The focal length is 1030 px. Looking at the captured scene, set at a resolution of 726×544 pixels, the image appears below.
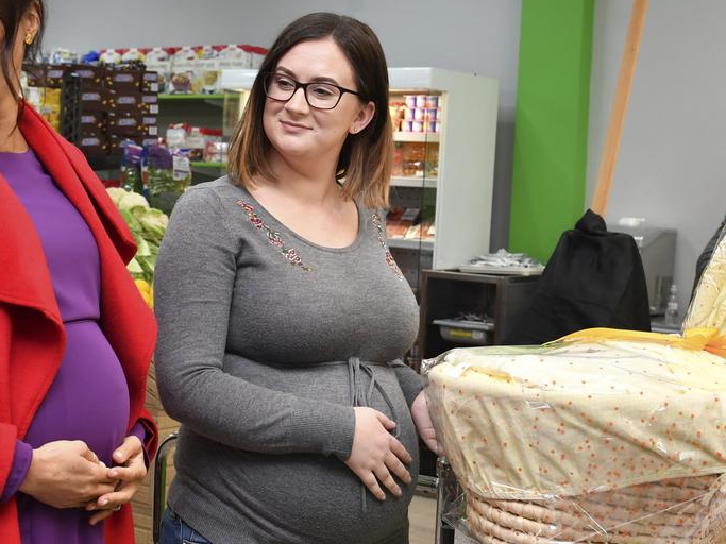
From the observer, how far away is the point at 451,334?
5.56 m

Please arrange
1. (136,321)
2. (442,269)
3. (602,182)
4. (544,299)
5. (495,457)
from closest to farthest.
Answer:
(495,457), (136,321), (602,182), (544,299), (442,269)

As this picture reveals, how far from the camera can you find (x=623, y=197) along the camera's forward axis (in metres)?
5.94

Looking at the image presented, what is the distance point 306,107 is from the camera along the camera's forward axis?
1585 mm

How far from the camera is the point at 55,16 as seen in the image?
8587 millimetres

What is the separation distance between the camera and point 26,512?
49.7 inches

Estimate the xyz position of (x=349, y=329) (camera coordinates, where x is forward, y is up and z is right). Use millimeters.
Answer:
(1520, -85, -20)

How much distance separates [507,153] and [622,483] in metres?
5.28

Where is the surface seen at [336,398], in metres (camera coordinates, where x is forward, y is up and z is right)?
(1.50, -0.18, -0.04)

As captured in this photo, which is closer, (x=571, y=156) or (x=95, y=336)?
(x=95, y=336)

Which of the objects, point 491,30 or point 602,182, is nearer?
point 602,182

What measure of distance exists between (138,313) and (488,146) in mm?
4836

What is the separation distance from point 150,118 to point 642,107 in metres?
2.81

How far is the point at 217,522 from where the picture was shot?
1.48 m

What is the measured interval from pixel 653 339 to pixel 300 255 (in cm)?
51

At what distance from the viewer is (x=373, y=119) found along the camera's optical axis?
5.85 ft

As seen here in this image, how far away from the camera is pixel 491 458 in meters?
1.19

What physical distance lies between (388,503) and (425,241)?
13.9ft

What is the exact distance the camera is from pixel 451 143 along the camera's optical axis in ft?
18.5

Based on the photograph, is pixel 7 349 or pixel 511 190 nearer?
pixel 7 349

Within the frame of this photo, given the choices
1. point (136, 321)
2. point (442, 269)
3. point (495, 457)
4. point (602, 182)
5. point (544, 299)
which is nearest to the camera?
point (495, 457)

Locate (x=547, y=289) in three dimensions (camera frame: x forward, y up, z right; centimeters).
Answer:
(331, -6, 59)

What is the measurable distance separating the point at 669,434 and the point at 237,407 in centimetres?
57
